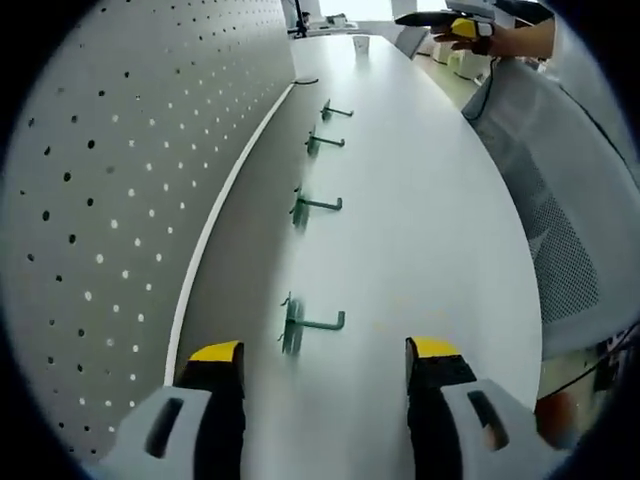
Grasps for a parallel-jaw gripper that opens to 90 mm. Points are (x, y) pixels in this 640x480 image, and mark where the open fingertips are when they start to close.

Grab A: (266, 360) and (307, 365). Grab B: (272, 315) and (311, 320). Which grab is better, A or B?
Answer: B

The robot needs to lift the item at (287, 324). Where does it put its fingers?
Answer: [[272, 322], [312, 325]]

